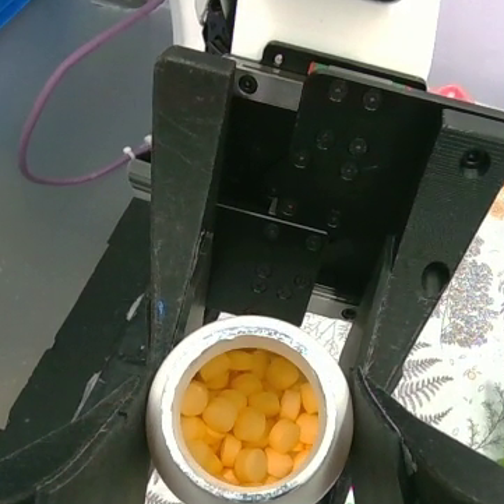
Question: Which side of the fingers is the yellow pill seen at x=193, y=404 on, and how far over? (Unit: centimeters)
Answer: left by 1.4 cm

